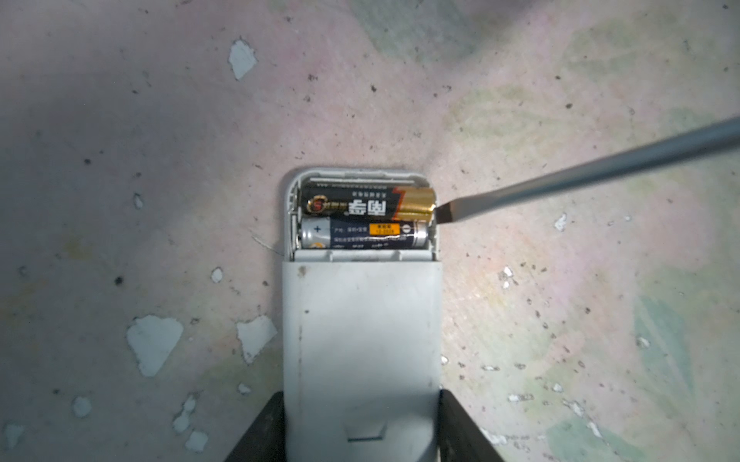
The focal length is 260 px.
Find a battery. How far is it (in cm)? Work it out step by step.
Location: (325, 231)
Edges: (300, 232), (427, 234)
Size in pixels = sqrt((427 - 300)**2 + (234 - 232)**2) = 127 px
Actual size ~ 4.4 cm
Distance from the camera = focal length * actual size / size in pixels = 260 * 4.4 / 127 = 9.0 cm
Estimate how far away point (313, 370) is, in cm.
8.3
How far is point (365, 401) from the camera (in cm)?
8.6
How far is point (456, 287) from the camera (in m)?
0.104
